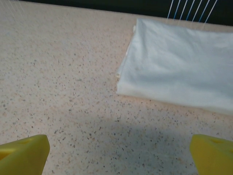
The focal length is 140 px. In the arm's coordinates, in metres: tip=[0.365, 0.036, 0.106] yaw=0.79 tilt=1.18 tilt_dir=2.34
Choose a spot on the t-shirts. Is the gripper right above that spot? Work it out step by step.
T-shirts: at (175, 73)
Going straight down, the gripper lands at: (115, 172)
Gap right in the picture ≈ 0.104 m
Gap up in the picture ≈ 0.149 m
Picture right, in the arm's axes = (cos(yaw), sin(yaw)) = (cos(0.79), sin(0.79)) = (0.704, 0.710)
Picture up, in the arm's axes = (-sin(yaw), cos(yaw)) = (-0.710, 0.704)
Move = gap right × picture right + gap up × picture up = 0.104 × (0.704, 0.710) + 0.149 × (-0.710, 0.704) = (-0.033, 0.179) m
Goal = tip + move = (0.365, 0.036) + (-0.033, 0.179) = (0.332, 0.215) m
Distance to move = √((-0.033)² + 0.179²) = 0.182 m
Lined up (within 0.02 m)? 0.182 ≥ 0.02, so no
